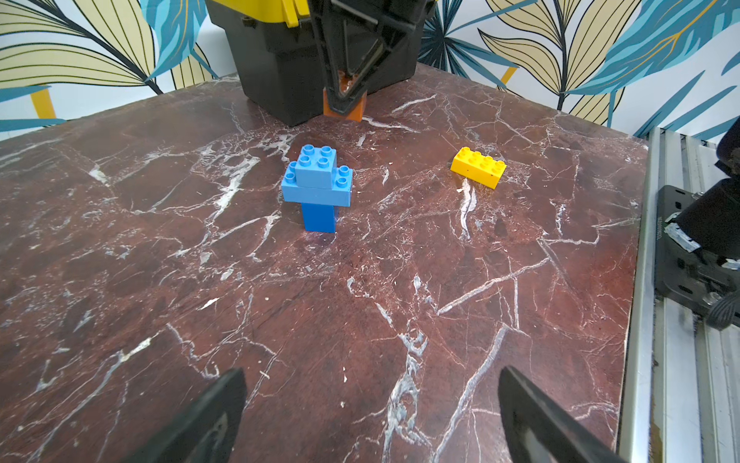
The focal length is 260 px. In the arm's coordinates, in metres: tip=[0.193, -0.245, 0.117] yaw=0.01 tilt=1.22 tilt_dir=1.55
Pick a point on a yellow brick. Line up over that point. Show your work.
Yellow brick: pixel (478, 167)
Where the gripper would land: (357, 427)
Gap right in the picture ≈ 0.152 m
Gap up in the picture ≈ 0.261 m
Picture right, in the arm's axes = (cos(yaw), sin(yaw)) = (cos(0.01), sin(0.01)) = (1.000, 0.010)
Picture up, in the arm's axes = (-sin(yaw), cos(yaw)) = (-0.010, 1.000)
Move = gap right * picture right + gap up * picture up = 0.152 * (1.000, 0.010) + 0.261 * (-0.010, 1.000) = (0.149, 0.263) m
Target = tip + move = (0.193, -0.245) + (0.149, 0.263) = (0.342, 0.018) m
Length of the move = sqrt(0.149^2 + 0.263^2) = 0.302 m
Lined up to begin with (within 0.02 m)? 0.302 >= 0.02, so no
